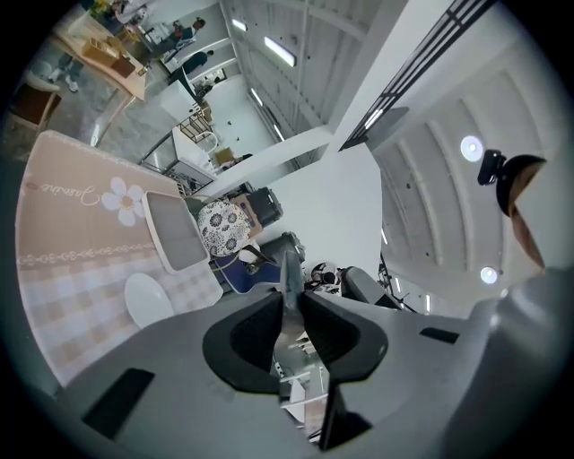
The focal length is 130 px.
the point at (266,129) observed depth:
5.02m
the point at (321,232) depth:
2.81m
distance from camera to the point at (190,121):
2.25m
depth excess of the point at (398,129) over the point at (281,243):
0.51m
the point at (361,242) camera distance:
2.86m
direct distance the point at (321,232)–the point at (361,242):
1.00m
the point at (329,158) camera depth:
2.72m
